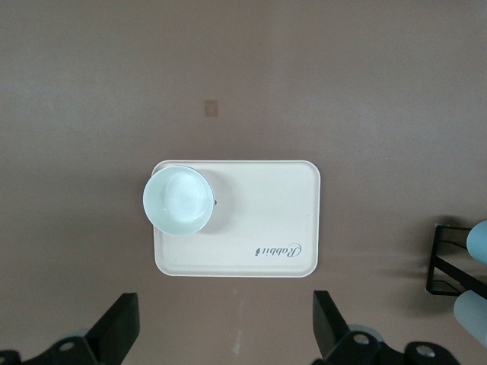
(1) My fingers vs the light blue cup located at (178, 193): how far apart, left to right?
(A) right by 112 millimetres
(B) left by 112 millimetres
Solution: (B) left by 112 millimetres
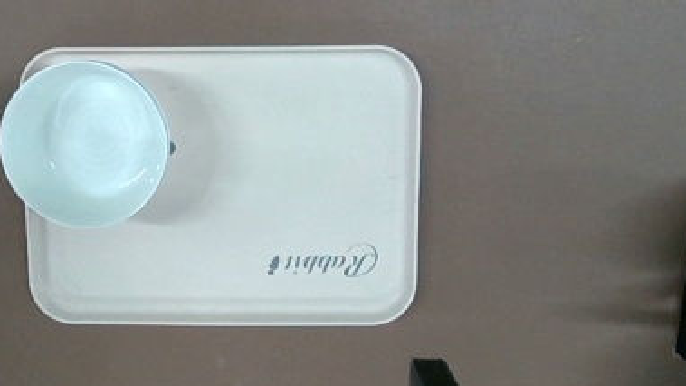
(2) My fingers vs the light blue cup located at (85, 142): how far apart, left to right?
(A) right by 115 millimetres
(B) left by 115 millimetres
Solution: (B) left by 115 millimetres
